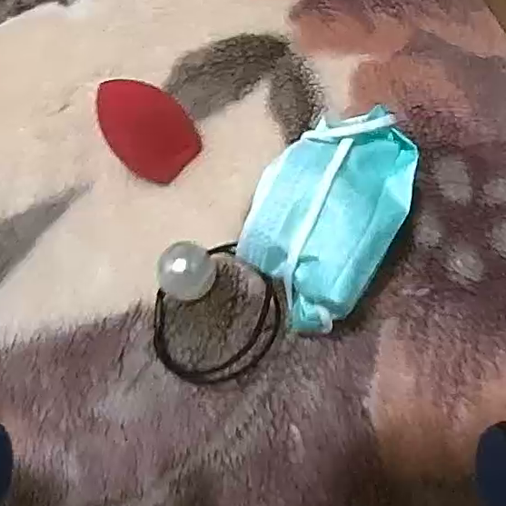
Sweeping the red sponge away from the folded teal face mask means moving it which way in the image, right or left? left
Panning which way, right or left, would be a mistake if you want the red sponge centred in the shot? right
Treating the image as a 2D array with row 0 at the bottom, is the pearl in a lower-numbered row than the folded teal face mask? yes
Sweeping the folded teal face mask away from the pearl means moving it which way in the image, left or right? right
